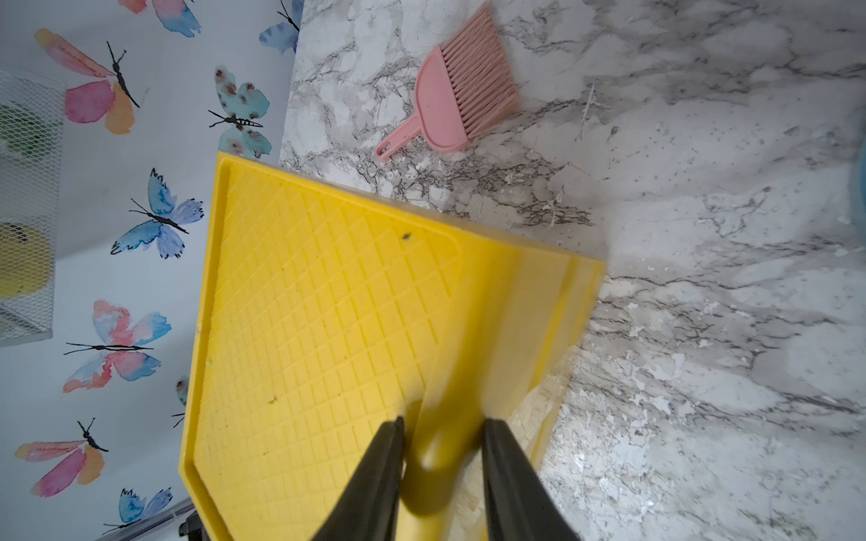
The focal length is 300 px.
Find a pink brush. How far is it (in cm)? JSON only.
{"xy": [464, 85], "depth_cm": 33.2}
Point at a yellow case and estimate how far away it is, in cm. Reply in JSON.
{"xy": [377, 309], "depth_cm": 10.1}
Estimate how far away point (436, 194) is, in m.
0.360
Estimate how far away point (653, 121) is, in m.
0.242
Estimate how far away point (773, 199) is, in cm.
20.4
